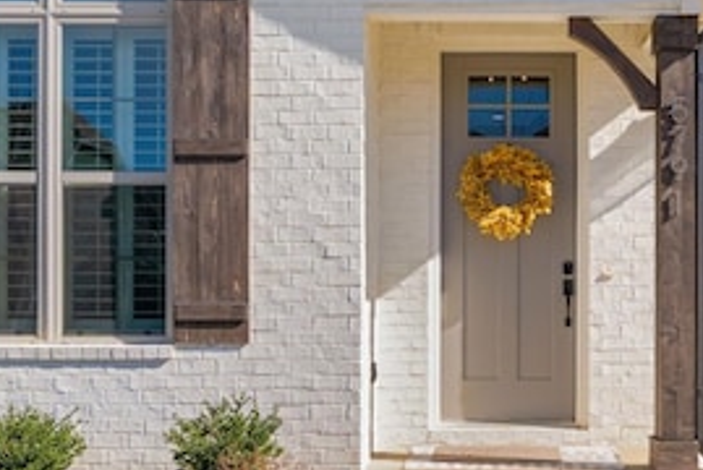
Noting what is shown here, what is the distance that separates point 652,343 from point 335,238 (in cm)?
250

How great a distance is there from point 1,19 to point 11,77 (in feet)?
1.15

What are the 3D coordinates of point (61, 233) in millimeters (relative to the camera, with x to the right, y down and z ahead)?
(-1722, 1, 6396)

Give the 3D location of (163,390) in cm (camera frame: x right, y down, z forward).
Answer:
(-110, 94, 618)

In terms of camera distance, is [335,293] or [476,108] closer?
[335,293]

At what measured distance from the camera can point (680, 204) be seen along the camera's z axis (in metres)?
5.90

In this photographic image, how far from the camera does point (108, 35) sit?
646 cm

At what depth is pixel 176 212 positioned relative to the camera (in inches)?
244

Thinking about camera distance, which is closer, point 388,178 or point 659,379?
point 659,379

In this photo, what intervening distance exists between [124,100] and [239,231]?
1.09m

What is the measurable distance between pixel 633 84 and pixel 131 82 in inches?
121

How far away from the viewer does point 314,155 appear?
6180 mm

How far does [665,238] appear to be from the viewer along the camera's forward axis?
5900 millimetres

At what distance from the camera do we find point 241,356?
6134 millimetres

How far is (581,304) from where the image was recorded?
7101mm

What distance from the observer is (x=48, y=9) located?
21.2 feet

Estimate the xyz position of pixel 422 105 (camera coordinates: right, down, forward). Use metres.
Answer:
(0.53, -0.94, 7.29)

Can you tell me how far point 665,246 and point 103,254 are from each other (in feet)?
11.3

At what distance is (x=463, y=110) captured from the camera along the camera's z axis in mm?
7456

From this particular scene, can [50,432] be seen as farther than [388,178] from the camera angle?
No

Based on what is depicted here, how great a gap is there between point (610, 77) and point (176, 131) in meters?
3.05
